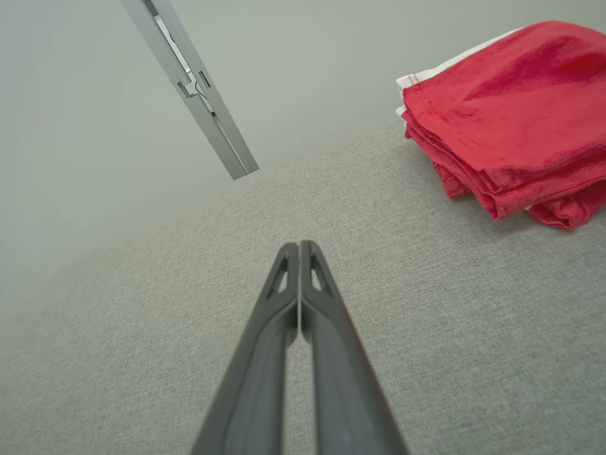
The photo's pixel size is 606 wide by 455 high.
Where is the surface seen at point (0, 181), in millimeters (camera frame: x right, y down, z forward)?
(-783, -118, 756)

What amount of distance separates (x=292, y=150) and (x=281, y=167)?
1.159ft

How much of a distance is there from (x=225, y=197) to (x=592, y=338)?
38.1cm

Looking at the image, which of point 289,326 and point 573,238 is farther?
point 573,238

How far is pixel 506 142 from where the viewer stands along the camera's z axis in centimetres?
20.9

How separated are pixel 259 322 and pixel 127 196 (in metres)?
0.87

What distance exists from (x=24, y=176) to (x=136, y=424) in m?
0.85

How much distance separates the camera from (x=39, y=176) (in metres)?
0.76

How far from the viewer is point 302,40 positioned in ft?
2.12

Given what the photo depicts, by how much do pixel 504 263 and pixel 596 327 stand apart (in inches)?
2.15

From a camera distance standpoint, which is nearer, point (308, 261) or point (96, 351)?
point (308, 261)

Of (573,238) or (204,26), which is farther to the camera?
(204,26)

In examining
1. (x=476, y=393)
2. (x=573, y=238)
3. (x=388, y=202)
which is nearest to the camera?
(x=476, y=393)

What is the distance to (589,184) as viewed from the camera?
0.613ft

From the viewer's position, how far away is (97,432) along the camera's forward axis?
221 mm

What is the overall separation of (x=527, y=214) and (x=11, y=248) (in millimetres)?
1217

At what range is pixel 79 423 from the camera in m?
0.23

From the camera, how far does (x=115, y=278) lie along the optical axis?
14.68 inches

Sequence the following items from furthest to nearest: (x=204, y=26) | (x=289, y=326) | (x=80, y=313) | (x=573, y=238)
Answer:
1. (x=204, y=26)
2. (x=80, y=313)
3. (x=573, y=238)
4. (x=289, y=326)

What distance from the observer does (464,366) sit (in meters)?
0.17

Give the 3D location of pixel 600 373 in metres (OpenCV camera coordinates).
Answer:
(0.139, 0.068, 0.148)

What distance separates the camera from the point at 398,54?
67.8 centimetres

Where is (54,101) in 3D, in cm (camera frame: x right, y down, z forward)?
(-55.5, -28.1, 66.3)
